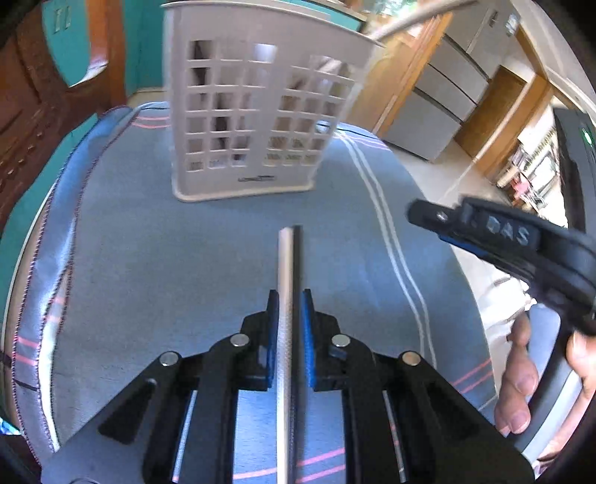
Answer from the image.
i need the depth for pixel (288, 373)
Roughly 11 centimetres.
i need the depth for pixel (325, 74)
Roughly 10 centimetres.
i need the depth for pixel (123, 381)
Roughly 8 centimetres.
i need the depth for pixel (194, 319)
Roughly 12 centimetres.
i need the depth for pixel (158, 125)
Roughly 19 centimetres.
